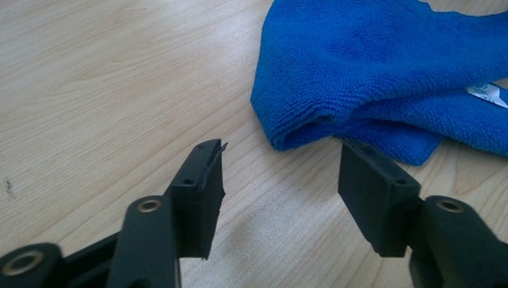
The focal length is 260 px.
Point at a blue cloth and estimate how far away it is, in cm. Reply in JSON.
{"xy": [354, 71], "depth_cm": 13.8}
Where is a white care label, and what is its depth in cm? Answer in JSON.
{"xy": [485, 91], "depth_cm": 15.4}
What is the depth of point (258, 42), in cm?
20.9
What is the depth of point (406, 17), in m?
0.18
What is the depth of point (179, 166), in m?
0.15
